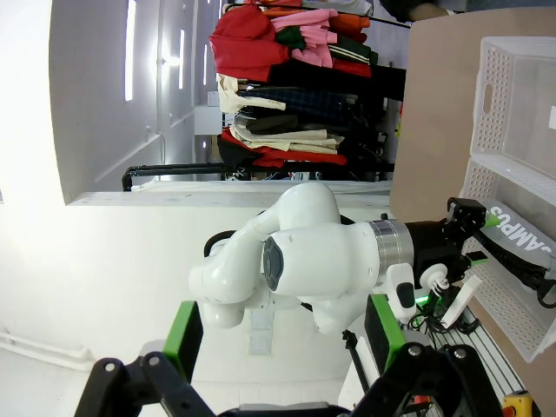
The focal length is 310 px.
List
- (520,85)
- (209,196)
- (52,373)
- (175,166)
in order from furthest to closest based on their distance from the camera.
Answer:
(52,373) → (175,166) → (209,196) → (520,85)

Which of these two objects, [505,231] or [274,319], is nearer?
[505,231]

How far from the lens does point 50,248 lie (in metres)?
2.00

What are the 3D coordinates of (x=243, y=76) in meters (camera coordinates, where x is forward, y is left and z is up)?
(1.720, 0.208, 0.797)

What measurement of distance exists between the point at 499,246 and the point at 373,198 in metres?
1.79

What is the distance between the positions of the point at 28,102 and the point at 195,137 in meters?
4.83

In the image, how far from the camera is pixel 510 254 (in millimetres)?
358

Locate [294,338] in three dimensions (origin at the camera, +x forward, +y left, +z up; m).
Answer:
(2.473, -0.129, -1.031)

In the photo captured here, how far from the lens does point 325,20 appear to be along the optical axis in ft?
5.03

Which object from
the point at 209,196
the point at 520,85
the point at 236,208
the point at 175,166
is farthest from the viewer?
the point at 175,166

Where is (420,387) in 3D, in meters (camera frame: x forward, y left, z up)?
(0.098, -0.053, -0.065)

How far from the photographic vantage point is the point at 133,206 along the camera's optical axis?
1.92 metres

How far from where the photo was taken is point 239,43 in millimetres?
1587

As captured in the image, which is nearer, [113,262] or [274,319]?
[113,262]

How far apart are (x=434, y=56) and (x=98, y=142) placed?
8.581 feet

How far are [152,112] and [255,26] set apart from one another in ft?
9.18

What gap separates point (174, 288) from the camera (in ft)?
7.16

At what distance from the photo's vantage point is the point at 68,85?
1771 millimetres

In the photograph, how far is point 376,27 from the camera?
9.057 ft

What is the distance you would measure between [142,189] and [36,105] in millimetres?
1021

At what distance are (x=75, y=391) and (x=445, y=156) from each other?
3.54m

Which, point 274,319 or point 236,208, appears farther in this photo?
point 274,319

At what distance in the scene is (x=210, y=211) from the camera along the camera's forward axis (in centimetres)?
194.5
